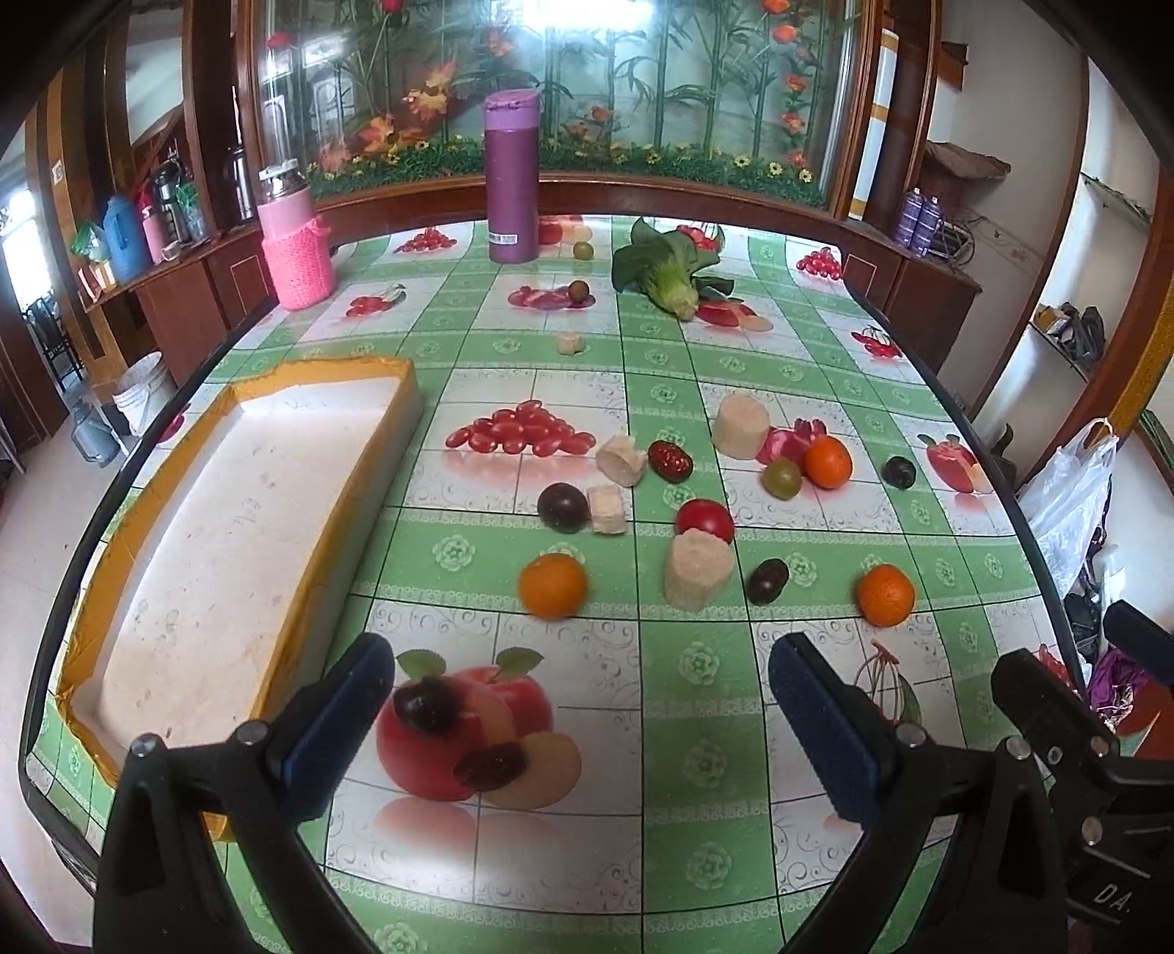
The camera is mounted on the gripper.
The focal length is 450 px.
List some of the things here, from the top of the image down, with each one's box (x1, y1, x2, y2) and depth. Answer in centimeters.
- purple thermos bottle: [484, 90, 540, 263]; 38.6 cm
- purple thermos bottle: [892, 188, 924, 247]; 87.3 cm
- green leafy vegetable: [612, 218, 720, 321]; 39.5 cm
- beige food chunk: [556, 332, 586, 355]; 34.5 cm
- beige food chunk: [713, 393, 770, 460]; 26.8 cm
- beige food chunk: [596, 434, 647, 487]; 24.8 cm
- orange fruit: [803, 435, 853, 489]; 25.9 cm
- beige food chunk: [587, 484, 627, 535]; 22.9 cm
- beige food chunk: [664, 528, 736, 613]; 19.8 cm
- orange fruit: [518, 553, 588, 621]; 19.9 cm
- orange fruit: [856, 564, 916, 627]; 19.4 cm
- beige food chunk: [482, 732, 582, 811]; 16.6 cm

